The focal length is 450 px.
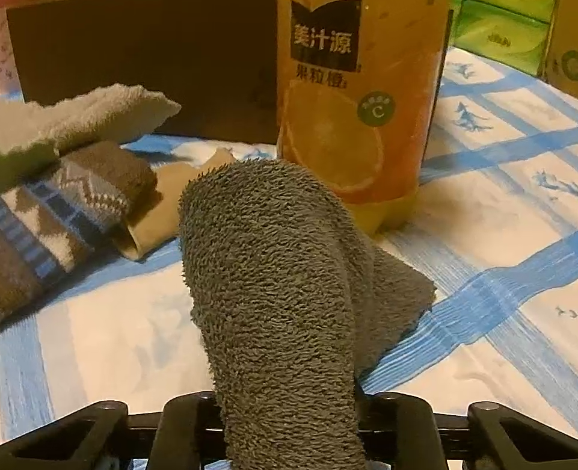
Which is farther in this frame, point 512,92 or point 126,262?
point 512,92

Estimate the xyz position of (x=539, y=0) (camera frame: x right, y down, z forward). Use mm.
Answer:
(333, -323, 480)

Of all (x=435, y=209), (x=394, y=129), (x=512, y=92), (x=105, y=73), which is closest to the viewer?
(x=394, y=129)

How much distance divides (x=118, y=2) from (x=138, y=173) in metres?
0.14

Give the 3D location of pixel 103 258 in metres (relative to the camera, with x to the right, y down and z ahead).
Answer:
(-0.102, 0.012, 0.233)

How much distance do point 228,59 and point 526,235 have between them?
8.96 inches

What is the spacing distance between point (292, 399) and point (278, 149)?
7.34 inches

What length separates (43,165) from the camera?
25.5 centimetres

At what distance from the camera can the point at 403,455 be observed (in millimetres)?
74

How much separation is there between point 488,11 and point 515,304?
509mm

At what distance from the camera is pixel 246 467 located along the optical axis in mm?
82

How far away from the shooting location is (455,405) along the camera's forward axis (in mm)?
170

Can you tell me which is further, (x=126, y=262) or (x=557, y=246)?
(x=557, y=246)

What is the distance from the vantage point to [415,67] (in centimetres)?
19.7

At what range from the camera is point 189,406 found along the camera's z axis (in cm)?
9.4

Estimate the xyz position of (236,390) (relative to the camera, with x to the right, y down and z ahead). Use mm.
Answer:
(-11, 32, 90)

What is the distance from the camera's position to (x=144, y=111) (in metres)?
0.28

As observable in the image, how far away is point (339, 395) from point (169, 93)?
282mm

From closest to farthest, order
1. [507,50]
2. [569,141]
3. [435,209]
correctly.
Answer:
[435,209] < [569,141] < [507,50]

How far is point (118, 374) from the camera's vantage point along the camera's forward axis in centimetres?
17.9

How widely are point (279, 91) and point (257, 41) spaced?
6.9 centimetres

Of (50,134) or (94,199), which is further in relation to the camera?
(50,134)

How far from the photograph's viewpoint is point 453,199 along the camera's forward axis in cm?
28.7
